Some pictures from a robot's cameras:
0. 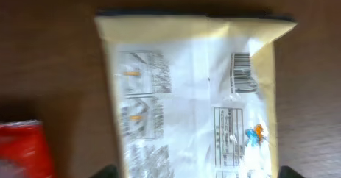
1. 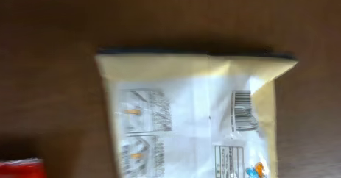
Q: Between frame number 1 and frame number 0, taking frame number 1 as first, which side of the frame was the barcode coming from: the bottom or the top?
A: the bottom
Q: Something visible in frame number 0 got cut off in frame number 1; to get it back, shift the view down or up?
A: down
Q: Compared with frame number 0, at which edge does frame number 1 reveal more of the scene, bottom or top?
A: top
